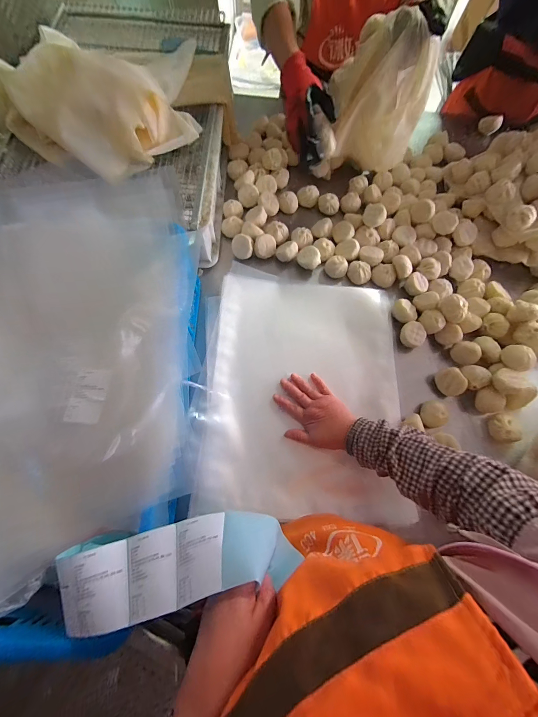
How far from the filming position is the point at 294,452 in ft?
1.702

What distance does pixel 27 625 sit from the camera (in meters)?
0.352

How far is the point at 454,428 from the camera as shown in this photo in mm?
557

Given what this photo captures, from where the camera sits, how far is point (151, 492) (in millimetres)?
378

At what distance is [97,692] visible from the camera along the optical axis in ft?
1.804

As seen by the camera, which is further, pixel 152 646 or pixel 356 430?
pixel 152 646

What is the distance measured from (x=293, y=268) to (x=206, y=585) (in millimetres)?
579

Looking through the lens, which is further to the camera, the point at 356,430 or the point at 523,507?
the point at 356,430

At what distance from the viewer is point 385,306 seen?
62.3 cm

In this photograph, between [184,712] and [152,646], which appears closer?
[184,712]

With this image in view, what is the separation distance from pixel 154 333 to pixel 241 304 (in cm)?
19.6

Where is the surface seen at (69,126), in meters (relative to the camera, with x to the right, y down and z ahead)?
(-0.361, -0.421, 0.529)

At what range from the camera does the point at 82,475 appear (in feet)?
1.350

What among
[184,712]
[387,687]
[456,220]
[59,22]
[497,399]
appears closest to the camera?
[387,687]

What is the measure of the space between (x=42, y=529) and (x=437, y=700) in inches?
18.90

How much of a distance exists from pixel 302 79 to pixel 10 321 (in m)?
0.654

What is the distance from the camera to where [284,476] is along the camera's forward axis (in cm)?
49.8

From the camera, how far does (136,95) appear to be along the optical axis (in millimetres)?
522

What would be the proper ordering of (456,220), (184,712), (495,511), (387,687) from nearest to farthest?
(387,687), (184,712), (495,511), (456,220)

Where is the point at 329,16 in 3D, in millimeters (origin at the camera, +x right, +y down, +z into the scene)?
(130, -730, 623)

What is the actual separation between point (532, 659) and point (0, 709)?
35.47 inches

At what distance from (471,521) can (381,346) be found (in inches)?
13.00

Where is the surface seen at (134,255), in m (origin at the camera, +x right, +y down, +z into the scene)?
(-0.224, -0.172, 0.487)
